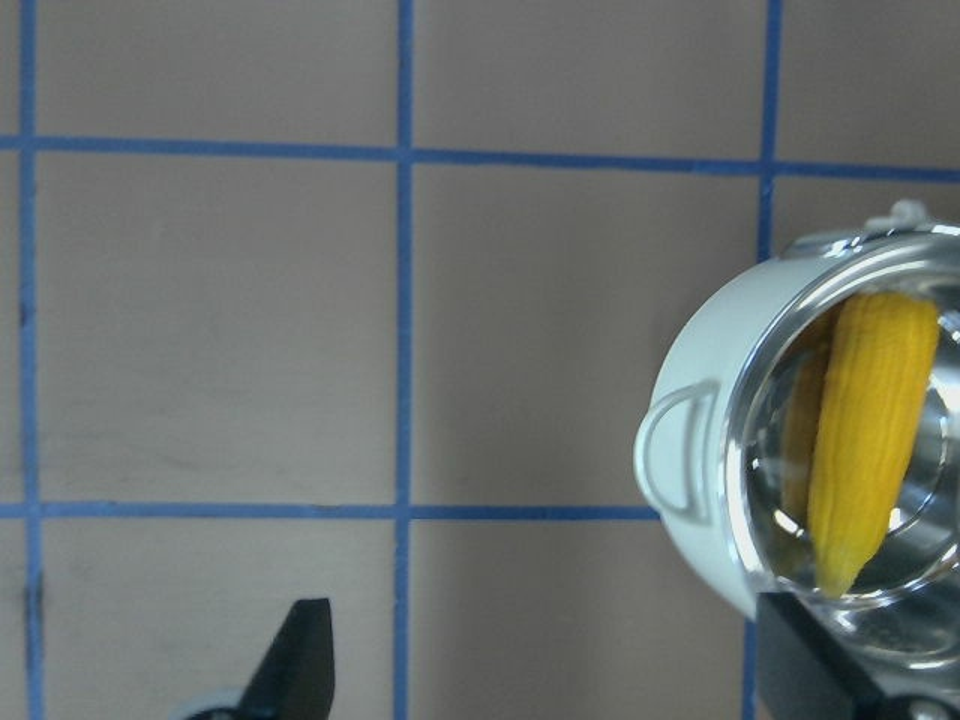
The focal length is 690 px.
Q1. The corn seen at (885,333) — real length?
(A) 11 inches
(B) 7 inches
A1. (B)

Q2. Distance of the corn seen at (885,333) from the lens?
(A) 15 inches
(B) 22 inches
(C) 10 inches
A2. (A)

